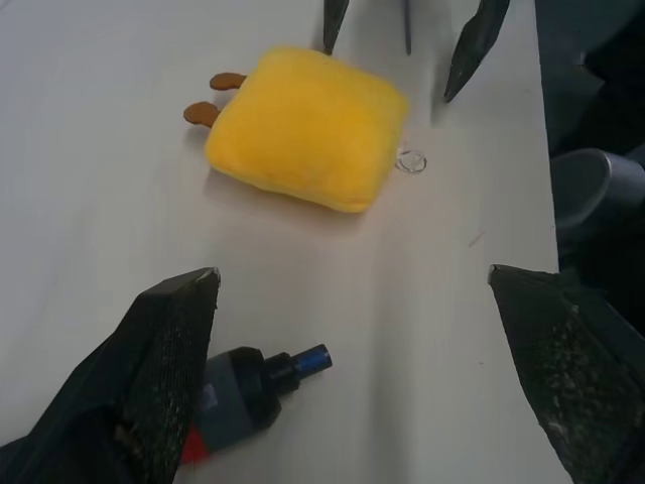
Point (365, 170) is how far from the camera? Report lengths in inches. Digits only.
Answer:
7.2
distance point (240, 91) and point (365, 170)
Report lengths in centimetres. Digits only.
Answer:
7.4
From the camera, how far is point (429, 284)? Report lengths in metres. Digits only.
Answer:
0.197
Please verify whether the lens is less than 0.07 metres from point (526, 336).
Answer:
no
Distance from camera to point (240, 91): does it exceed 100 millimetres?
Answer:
yes
